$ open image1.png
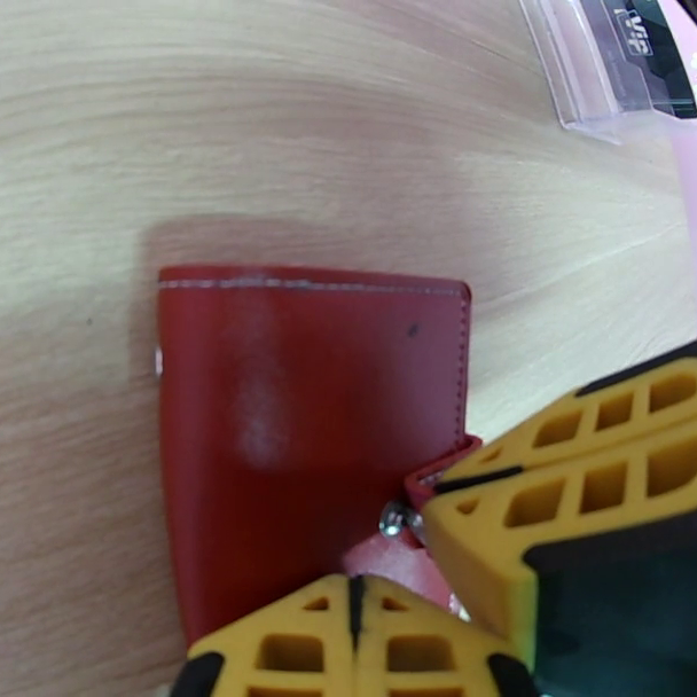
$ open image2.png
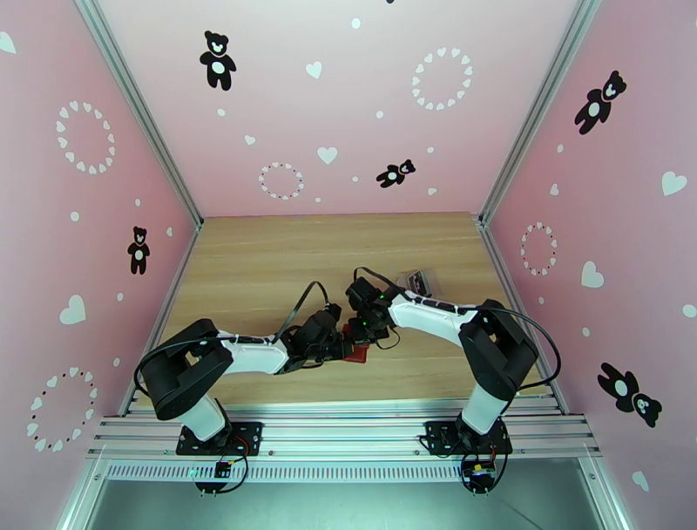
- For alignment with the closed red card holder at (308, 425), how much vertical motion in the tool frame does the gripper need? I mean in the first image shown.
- 35 millimeters up.
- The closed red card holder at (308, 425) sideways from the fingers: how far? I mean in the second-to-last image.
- 9 millimeters to the left.
